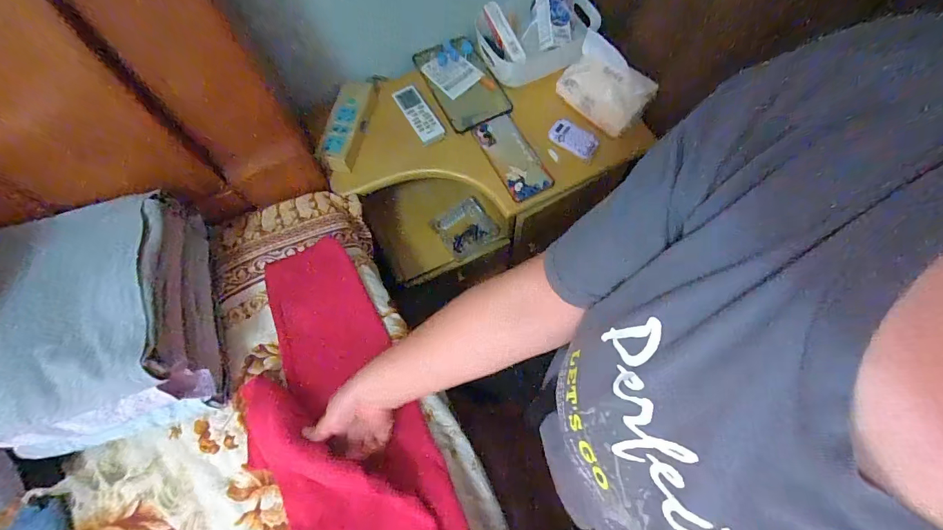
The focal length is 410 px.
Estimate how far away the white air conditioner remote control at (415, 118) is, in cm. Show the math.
Edge pixels: (401, 88), (437, 140)
Real size across the line of sight ≈ 11.1 cm
Size in pixels = √((437 − 401)² + (140 − 88)²) = 63 px
Depth = focal length × real size / size in pixels = 410 × 11.1 / 63 = 72.2 cm
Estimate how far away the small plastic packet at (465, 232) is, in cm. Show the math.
Edge pixels: (449, 208), (481, 252)
Real size across the line of sight ≈ 10.8 cm
Size in pixels = √((481 − 449)² + (252 − 208)²) = 54 px
Depth = focal length × real size / size in pixels = 410 × 10.8 / 54 = 82.0 cm
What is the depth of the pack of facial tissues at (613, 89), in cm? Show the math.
Edge pixels: (573, 63), (638, 117)
Real size across the line of sight ≈ 14.1 cm
Size in pixels = √((638 − 573)² + (117 − 63)²) = 85 px
Depth = focal length × real size / size in pixels = 410 × 14.1 / 85 = 68.0 cm
